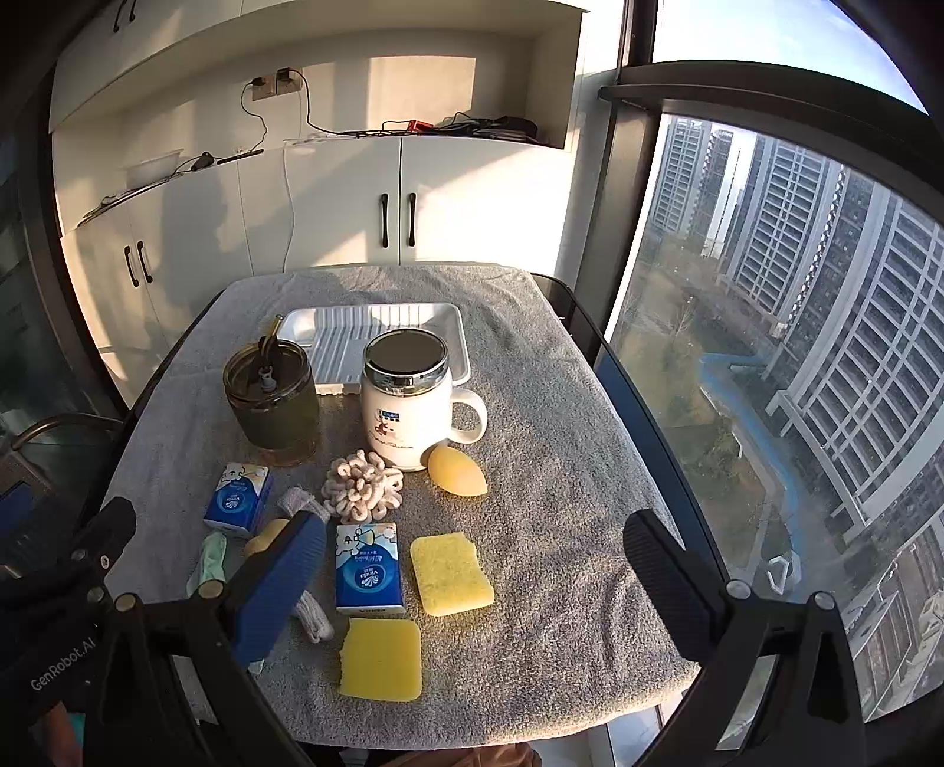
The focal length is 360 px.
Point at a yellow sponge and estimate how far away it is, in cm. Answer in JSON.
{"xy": [450, 579], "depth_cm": 26.0}
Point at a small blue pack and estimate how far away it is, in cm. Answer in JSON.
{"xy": [237, 501], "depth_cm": 28.0}
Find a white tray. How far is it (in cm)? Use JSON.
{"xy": [332, 337], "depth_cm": 51.9}
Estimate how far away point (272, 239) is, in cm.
69.7
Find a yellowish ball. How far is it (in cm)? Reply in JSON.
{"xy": [450, 469], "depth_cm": 32.8}
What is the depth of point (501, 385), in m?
0.47
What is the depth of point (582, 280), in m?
0.83
